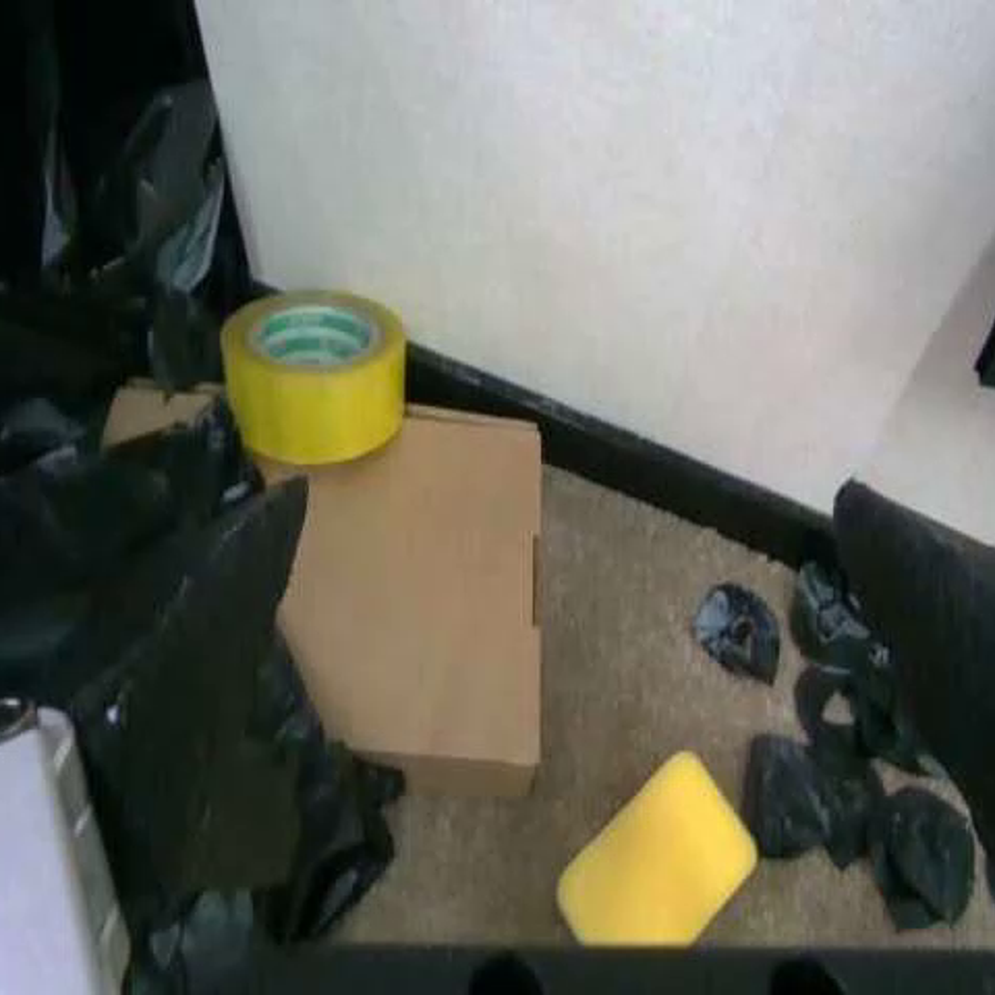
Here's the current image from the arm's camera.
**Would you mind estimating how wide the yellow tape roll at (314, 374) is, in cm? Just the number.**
11.4

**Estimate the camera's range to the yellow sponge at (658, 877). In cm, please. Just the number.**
40.2

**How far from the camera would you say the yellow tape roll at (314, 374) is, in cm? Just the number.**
41.0

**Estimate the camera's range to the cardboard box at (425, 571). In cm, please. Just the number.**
43.1

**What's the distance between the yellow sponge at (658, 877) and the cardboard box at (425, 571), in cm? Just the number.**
19.9

